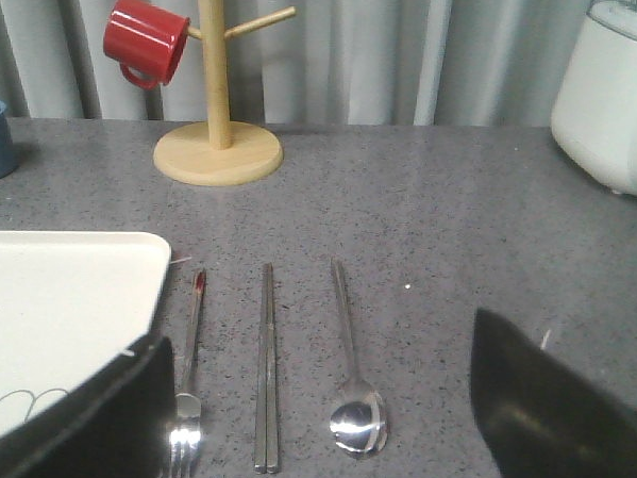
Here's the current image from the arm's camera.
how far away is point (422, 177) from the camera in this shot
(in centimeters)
59.9 centimeters.
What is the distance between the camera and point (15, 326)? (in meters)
0.387 meters.
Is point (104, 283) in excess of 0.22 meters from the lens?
Yes.
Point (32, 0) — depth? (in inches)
24.2 inches.
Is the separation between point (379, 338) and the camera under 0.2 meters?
No.
